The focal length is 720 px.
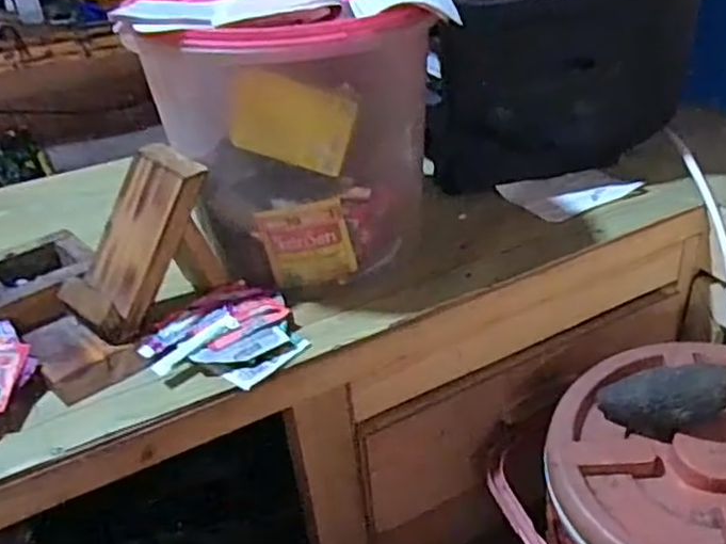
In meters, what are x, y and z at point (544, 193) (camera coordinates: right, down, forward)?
(0.205, -0.088, 0.796)

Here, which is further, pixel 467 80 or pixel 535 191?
pixel 535 191

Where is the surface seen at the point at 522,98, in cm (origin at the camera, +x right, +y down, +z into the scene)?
(16.6, -17.8, 73.6)

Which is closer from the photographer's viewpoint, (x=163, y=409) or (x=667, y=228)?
(x=163, y=409)

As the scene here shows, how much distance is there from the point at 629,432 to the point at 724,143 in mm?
485

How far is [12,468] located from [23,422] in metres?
0.043

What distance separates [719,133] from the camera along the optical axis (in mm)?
887

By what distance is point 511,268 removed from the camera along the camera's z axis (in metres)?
0.669

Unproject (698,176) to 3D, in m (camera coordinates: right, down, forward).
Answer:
(0.375, -0.107, 0.770)

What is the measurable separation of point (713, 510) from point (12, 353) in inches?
22.09

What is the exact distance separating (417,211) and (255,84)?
19.5 cm

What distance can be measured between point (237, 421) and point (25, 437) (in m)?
0.149

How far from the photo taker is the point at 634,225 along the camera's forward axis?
717 mm

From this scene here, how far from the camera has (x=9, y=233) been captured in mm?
803

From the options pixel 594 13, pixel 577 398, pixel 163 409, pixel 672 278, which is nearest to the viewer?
pixel 163 409

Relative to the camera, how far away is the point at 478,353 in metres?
0.663

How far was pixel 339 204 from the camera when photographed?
61.6cm

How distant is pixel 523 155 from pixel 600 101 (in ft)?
0.316

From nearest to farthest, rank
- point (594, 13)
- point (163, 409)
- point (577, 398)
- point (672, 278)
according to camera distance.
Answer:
point (163, 409)
point (577, 398)
point (594, 13)
point (672, 278)

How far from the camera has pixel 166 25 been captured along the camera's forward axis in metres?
0.543

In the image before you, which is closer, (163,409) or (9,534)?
(163,409)

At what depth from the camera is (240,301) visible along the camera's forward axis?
635mm

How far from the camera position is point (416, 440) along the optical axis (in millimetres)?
679
